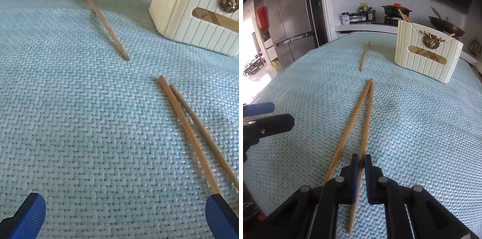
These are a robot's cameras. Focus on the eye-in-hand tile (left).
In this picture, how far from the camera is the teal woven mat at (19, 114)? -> 177 mm.
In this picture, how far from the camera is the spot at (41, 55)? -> 234 mm.
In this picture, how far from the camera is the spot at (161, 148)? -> 183 mm.
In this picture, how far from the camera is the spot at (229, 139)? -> 203 mm.
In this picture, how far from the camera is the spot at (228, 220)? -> 79 mm.
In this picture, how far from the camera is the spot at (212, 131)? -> 207 mm.
